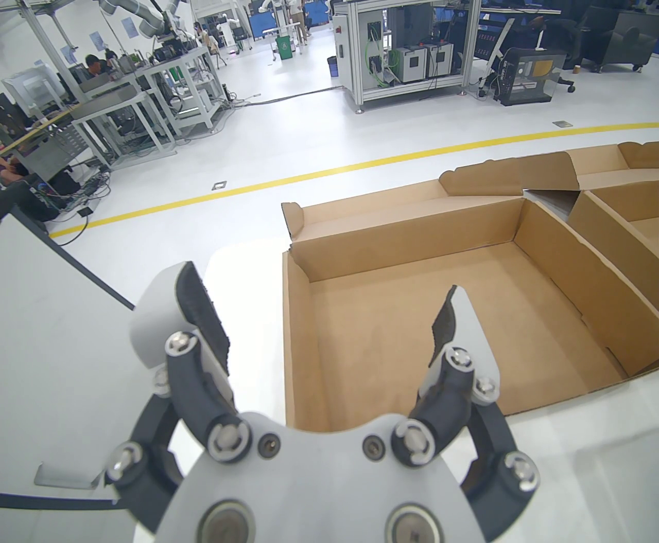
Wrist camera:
Along the camera's viewing axis, the spot at column 85, row 453 is 0.38 m out.
Measured from the camera, the spot at column 94, row 162 sits behind the spot at column 533, row 312 by 3.12 m.
The distance from the camera to the spot at column 340, row 148 is 2.29 m.
